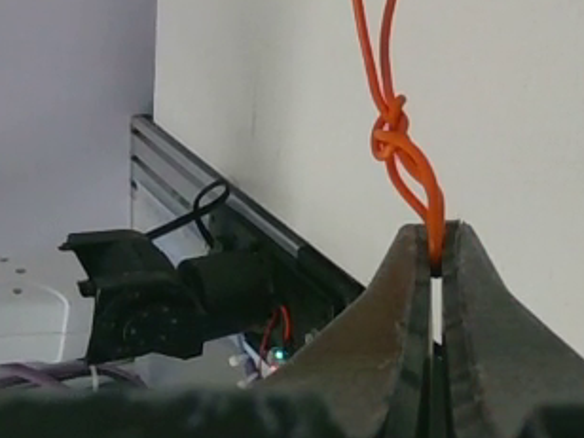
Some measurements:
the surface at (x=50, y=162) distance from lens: 34.3 inches
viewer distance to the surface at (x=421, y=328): 3.8 inches
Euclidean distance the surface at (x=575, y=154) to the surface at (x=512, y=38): 2.7 inches
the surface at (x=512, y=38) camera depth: 15.2 inches
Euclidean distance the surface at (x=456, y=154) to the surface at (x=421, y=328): 13.9 inches
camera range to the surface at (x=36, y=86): 32.6 inches
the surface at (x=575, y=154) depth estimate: 14.2 inches
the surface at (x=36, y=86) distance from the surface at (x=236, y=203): 10.6 inches
